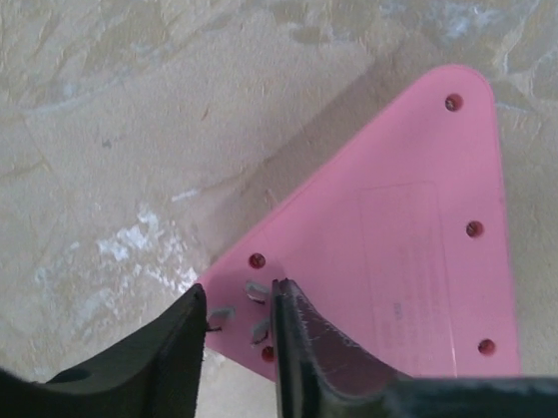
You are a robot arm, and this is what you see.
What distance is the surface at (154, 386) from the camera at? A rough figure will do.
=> roughly 4 in
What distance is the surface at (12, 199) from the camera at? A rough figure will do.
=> roughly 7 in
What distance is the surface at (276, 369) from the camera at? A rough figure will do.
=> roughly 6 in
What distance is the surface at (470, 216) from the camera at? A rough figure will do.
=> roughly 6 in
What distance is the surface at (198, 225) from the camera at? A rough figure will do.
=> roughly 7 in
